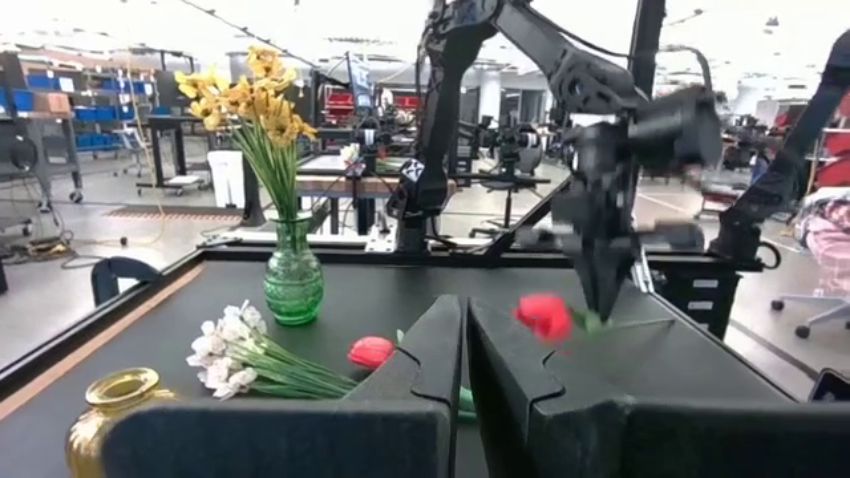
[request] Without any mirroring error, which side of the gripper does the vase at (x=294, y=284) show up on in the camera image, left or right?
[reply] left
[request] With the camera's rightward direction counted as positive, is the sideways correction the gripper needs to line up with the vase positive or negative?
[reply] negative
